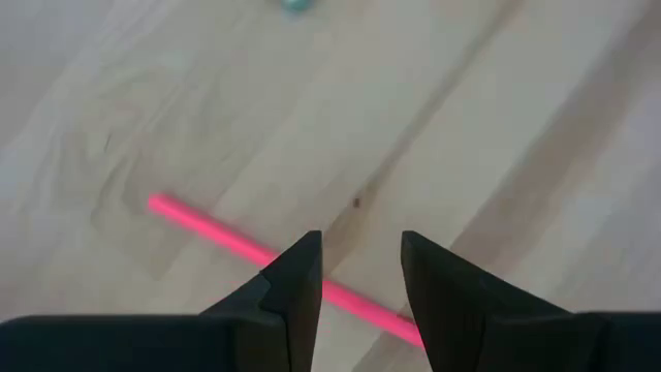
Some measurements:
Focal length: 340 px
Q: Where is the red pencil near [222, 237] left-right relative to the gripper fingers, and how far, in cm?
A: left by 5.9 centimetres
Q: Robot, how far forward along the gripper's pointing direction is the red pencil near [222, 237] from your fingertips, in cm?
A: roughly 3.4 centimetres
